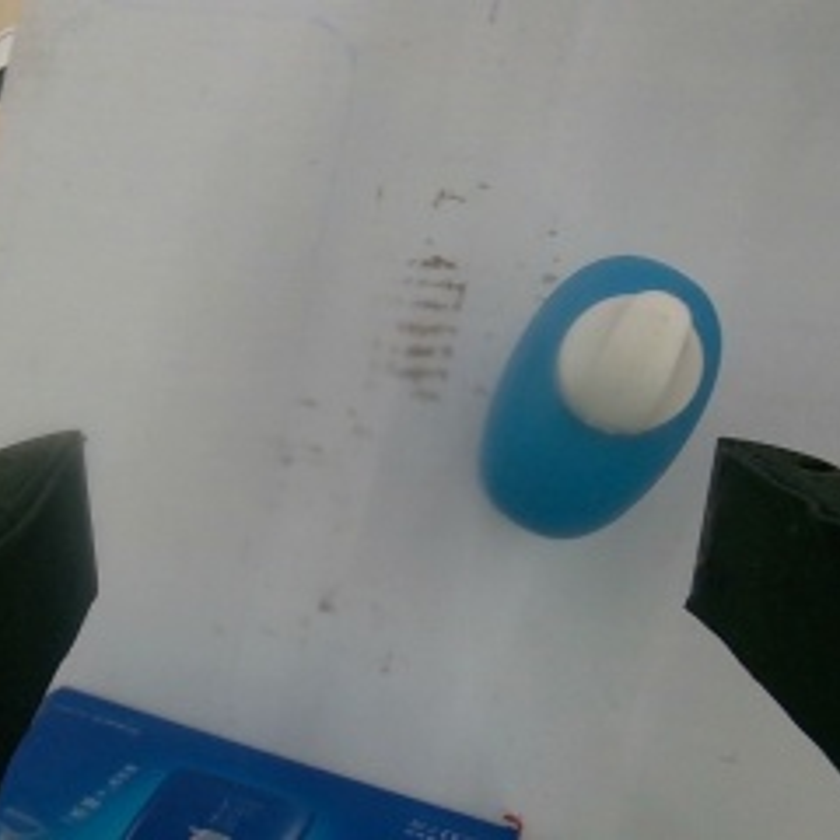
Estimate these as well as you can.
Width-wise, the blue bottle comes in at 4.9 centimetres.
A ruler laid along the blue bottle would read about 8.0 centimetres.
